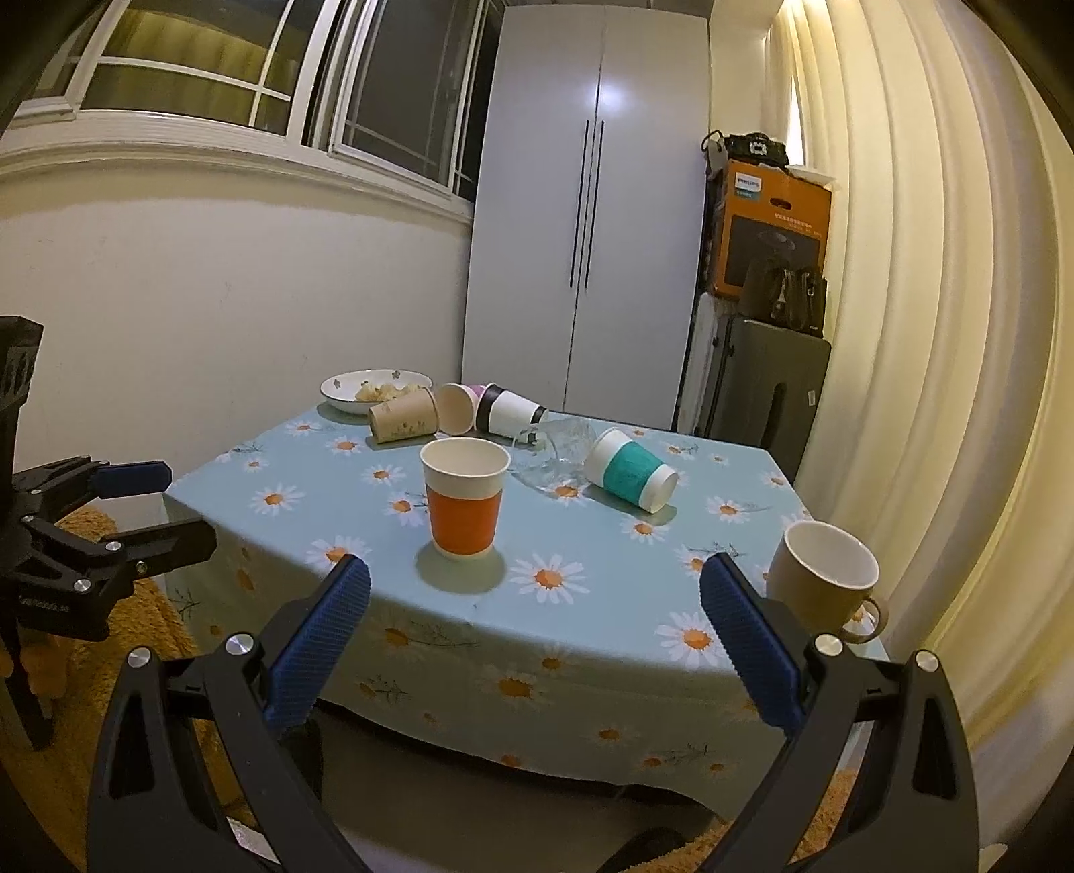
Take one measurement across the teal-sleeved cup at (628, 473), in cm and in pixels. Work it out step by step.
True span ≈ 6.4 cm
Endpoints: (613, 495), (647, 449)
Apparent span = √((647 - 613)² + (495 - 449)²) = 57 px
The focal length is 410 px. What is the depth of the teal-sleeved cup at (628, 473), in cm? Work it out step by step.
Distance = focal length · true span / apparent span = 410 · 6.4 / 57 = 46.0 cm
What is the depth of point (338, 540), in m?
0.34
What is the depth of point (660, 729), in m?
0.28
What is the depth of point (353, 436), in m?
0.56
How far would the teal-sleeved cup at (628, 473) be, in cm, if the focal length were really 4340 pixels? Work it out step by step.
Distance = focal length · true span / apparent span = 4340 · 6.4 / 57 = 487.3 cm
